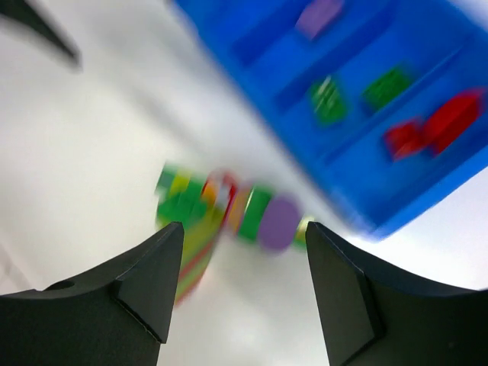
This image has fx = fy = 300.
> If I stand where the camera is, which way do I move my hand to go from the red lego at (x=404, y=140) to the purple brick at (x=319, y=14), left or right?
Left.
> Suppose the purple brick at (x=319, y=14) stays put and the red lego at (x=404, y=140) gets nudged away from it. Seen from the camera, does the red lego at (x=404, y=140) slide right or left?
Right.
